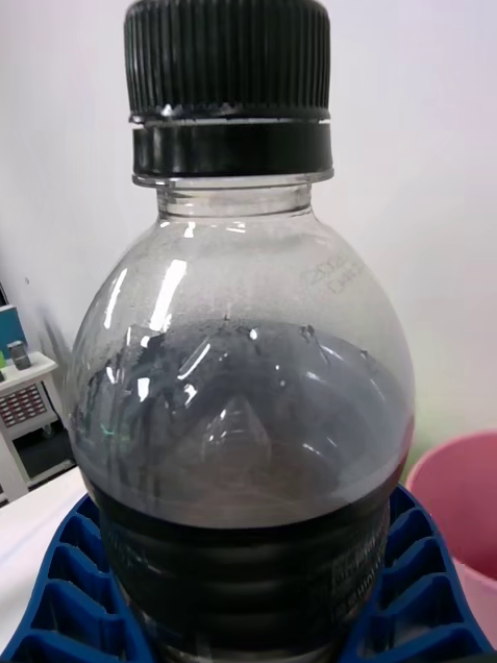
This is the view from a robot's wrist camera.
<question>The pink bin at column 463, row 528 is how far from the camera (millimeters)?</question>
<answer>355</answer>
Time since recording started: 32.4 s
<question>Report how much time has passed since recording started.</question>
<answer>32.4 seconds have passed since recording started.</answer>
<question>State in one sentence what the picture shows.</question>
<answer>A clear plastic bottle with a black cap and dark liquid inside is seen close up in front of blue ribbed gripper fingers.</answer>
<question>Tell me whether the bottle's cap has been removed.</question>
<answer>No, it's still on.</answer>
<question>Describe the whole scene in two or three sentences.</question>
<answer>A capped clear bottle partly filled with dark liquid fills the middle of the view, with blue ribbed gripper fingers on both sides of its lower part. A pink container is at the right edge, and a white cart with items on it stands in the background at the left. The wall behind is pale and plain.</answer>
